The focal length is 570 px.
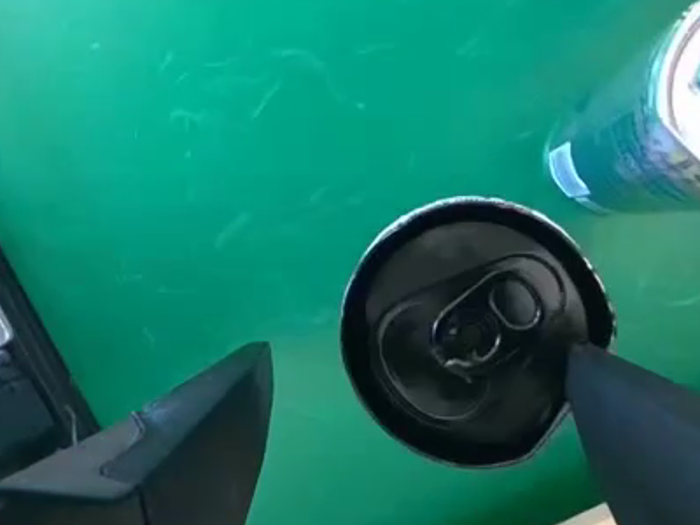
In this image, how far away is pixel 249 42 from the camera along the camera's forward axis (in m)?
0.270

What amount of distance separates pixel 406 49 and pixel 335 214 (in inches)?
3.22

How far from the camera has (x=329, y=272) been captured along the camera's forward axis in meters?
0.274

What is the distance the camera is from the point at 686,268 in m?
0.245

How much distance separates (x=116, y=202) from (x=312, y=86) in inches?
4.53

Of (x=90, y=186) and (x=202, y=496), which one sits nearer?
(x=202, y=496)

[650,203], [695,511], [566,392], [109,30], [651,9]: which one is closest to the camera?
[695,511]

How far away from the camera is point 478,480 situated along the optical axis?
271 mm

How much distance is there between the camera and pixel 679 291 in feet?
0.809

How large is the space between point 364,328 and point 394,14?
7.46 inches

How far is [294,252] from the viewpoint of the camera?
0.276 m

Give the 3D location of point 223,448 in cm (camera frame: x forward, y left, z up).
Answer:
(7.9, 1.8, -2.6)

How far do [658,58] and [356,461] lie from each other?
223 mm

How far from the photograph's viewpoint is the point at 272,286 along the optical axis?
27.9 centimetres

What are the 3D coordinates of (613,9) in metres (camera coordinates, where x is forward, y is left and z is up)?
(0.243, -0.115, 0.110)

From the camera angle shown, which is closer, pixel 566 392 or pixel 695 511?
pixel 695 511

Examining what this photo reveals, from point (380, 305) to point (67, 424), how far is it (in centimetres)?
24.4

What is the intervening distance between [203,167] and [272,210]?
0.040 metres

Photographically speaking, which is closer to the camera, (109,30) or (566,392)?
(566,392)

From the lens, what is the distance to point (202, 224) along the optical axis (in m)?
0.283

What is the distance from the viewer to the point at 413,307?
0.375ft

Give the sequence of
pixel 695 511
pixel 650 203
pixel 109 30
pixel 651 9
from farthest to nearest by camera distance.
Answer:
1. pixel 109 30
2. pixel 651 9
3. pixel 650 203
4. pixel 695 511

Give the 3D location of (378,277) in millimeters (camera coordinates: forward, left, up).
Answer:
(116, -6, -3)
